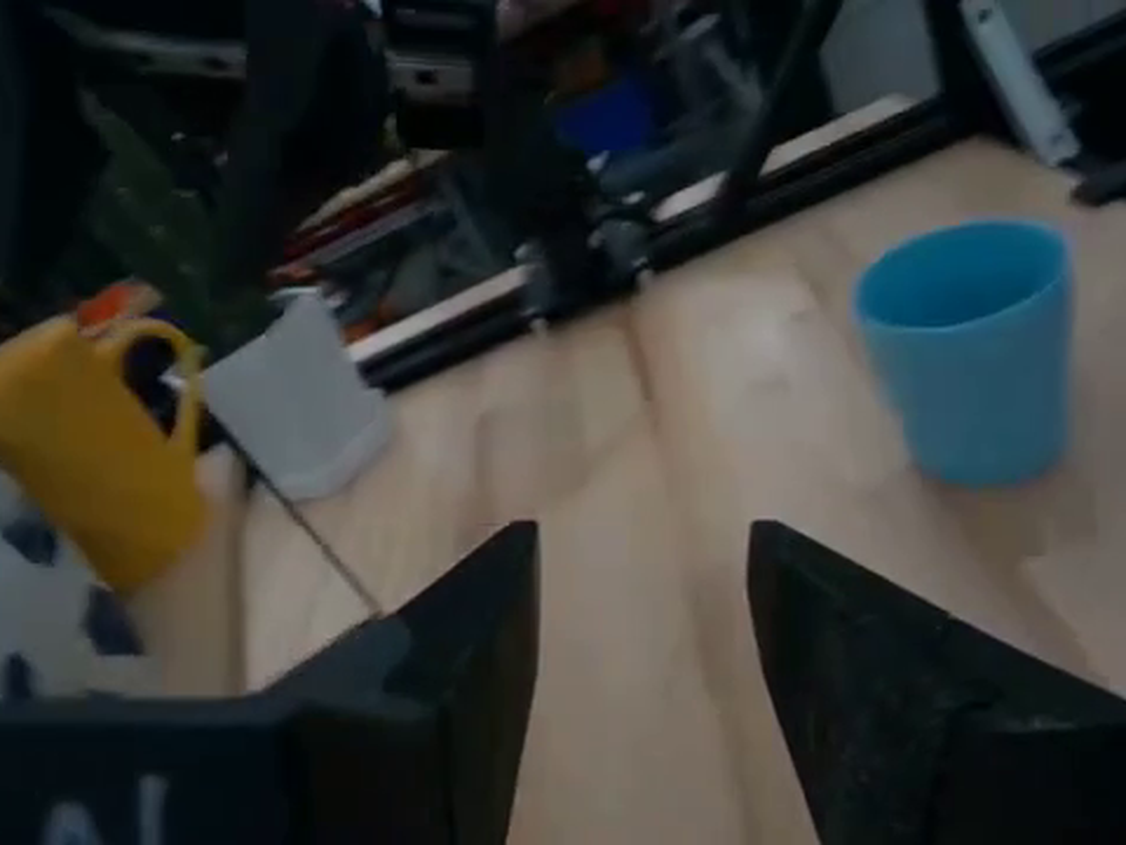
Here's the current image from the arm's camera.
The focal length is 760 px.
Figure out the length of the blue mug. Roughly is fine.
approximately 122 millimeters
